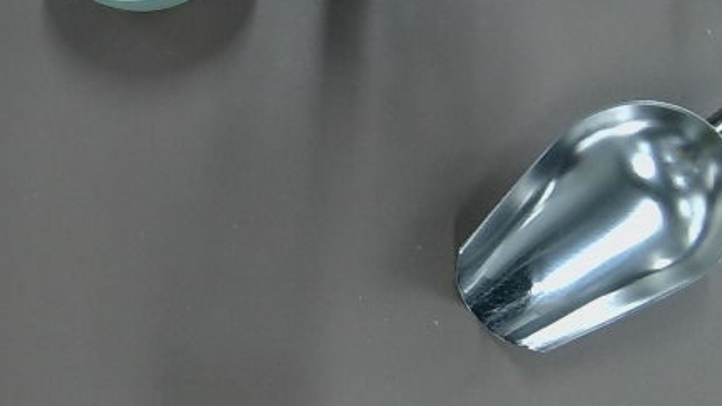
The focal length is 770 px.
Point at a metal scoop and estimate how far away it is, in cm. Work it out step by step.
Pixel: (627, 211)
Edge pixels: (591, 115), (676, 289)
Apparent size = √((676 − 591)² + (289 − 115)²) = 194 px
Physical size ≈ 9.8 cm
Depth = focal length × physical size / apparent size = 770 × 9.8 / 194 = 38.9 cm
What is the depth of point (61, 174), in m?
0.471
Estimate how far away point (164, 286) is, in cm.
45.2
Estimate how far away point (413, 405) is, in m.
0.425
